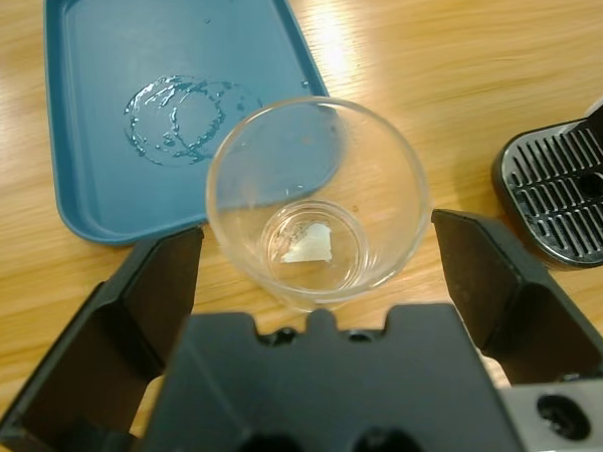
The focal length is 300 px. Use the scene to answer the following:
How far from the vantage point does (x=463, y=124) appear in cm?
20.8

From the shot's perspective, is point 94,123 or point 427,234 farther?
point 94,123

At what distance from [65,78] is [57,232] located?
0.112 metres

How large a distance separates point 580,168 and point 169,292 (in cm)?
22.2

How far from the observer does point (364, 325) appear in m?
0.159

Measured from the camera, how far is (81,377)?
6.3cm

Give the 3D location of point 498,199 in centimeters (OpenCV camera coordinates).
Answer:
(11.5, -1.5, 17.0)

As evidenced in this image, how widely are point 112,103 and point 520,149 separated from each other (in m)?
0.256

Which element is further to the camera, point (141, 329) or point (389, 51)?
point (389, 51)

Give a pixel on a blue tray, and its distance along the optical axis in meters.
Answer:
[96,121], 0.203 meters

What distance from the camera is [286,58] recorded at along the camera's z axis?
0.222m

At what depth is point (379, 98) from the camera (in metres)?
0.214

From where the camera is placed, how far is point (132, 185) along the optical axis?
0.613 feet

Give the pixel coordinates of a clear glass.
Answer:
(317, 200)

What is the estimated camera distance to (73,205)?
0.179 m

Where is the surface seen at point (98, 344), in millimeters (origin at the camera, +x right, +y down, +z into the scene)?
(-47, 27, 69)

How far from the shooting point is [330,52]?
22.9 centimetres

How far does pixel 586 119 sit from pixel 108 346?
0.866 ft

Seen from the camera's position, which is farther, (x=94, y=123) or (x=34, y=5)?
(x=34, y=5)
